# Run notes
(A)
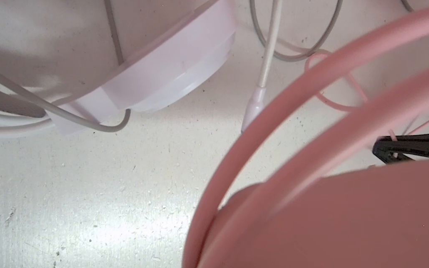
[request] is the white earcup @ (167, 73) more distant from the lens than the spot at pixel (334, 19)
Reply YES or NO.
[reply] NO
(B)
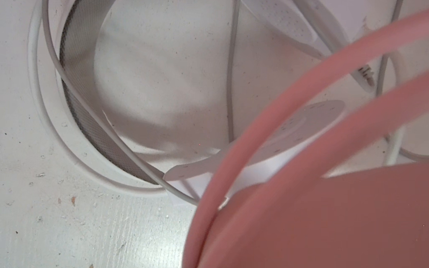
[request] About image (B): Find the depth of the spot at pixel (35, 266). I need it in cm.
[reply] About 24.5 centimetres
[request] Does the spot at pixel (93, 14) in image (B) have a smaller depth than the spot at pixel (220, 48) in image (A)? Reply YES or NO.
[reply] NO
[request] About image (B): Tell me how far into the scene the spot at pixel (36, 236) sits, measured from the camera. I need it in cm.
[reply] About 24.2 centimetres
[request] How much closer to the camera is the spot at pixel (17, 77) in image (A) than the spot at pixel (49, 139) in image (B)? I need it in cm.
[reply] 4.8 centimetres
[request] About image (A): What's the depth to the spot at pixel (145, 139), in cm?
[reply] About 23.8 centimetres
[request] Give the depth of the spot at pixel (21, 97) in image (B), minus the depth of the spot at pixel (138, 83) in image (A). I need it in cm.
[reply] 8.2 centimetres
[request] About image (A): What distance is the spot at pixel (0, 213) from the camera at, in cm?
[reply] About 19.3 centimetres
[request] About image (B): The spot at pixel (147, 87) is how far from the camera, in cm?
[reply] About 23.6 centimetres
